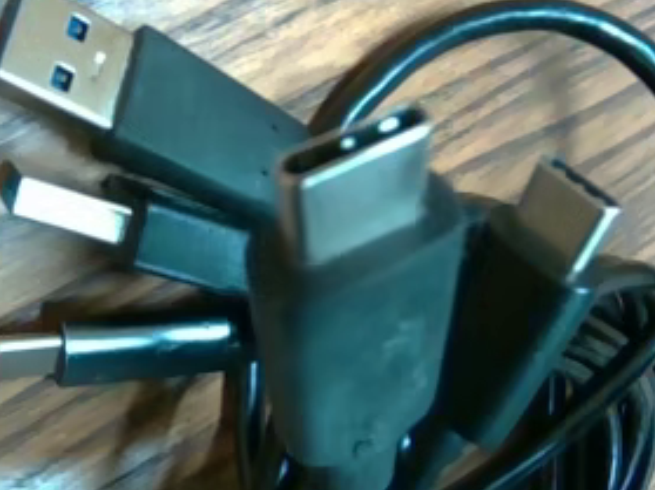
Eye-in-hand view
> Compare the point at (571, 101) with the point at (45, 198): which one is closer to the camera?
1) the point at (571, 101)
2) the point at (45, 198)
2
> Looking at this photo, would you say the point at (517, 26) is nearer to the camera than the point at (127, 223)?
1) Yes
2) No
2
> How far away does the point at (505, 181) sit from the point where this was shot?
1) 240mm
2) 133mm
2
> From this vantage point, how far off is the point at (15, 127)?
1) 43mm
2) 85mm
3) 166mm
2
> Distance, the point at (505, 181) to the point at (29, 385)?
1) 83mm
2) 130mm
1
> From where this photo was taken, how far away is the point at (29, 385)?
1) 93mm
2) 56mm
3) 34mm
4) 20mm
1
